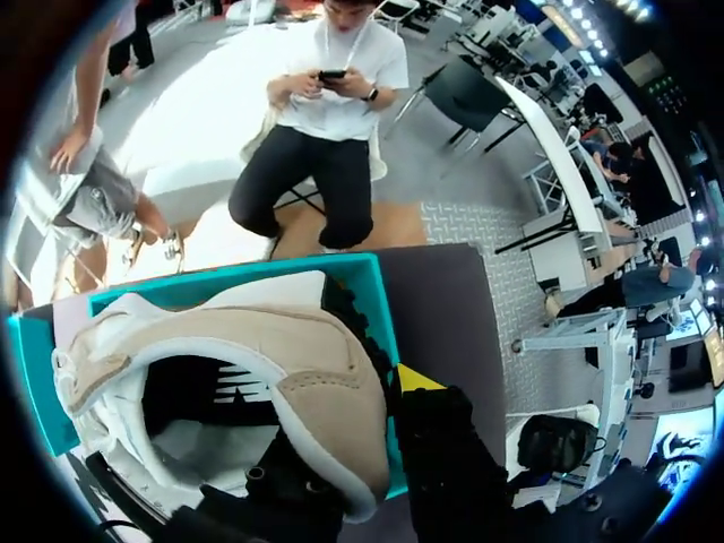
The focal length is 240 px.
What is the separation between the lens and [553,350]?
1738 mm

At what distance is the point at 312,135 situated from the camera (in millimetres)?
713

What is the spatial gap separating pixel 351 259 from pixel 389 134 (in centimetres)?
168.4

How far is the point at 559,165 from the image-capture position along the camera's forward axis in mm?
1020

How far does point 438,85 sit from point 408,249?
4.044 feet

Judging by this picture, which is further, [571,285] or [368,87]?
[571,285]

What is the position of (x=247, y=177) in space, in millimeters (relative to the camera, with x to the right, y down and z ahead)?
(-424, -329, 639)

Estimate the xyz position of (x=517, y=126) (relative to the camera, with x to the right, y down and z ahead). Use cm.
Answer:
(119.0, -129.9, 146.5)

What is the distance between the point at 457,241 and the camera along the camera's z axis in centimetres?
153.8

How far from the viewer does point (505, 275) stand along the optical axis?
1.642 metres

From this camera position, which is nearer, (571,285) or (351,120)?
(351,120)

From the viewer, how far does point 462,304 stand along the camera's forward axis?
0.458 meters

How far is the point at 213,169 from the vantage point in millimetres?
1000

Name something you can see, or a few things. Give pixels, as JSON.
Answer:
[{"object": "shoe", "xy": [227, 341]}]

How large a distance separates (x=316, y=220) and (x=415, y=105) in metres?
1.437

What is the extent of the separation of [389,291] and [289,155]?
0.600m

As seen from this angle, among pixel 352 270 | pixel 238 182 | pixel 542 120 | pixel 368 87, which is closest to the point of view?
pixel 352 270

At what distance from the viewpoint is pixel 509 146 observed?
217.7 centimetres
